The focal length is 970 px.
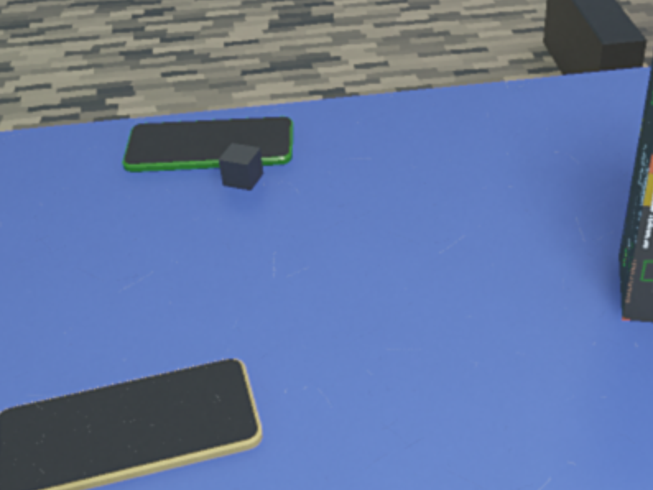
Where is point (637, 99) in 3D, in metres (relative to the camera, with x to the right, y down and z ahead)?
(0.286, -0.134, 0.881)

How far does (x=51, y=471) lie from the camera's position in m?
0.576

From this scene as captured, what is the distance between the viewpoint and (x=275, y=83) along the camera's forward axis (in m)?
2.501

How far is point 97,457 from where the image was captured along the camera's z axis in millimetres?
582

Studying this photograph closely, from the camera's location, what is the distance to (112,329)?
682 millimetres

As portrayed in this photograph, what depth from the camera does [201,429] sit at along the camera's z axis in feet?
1.946

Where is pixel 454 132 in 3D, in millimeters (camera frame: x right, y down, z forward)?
(114, -99, 855)

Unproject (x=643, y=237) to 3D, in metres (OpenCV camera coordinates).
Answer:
(0.203, -0.005, 0.608)

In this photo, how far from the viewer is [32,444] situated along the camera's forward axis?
1.948 ft

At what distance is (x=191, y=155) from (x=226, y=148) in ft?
0.097

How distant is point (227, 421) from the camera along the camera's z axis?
0.597 meters

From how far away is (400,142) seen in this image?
848 mm

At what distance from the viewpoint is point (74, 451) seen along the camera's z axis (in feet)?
1.926
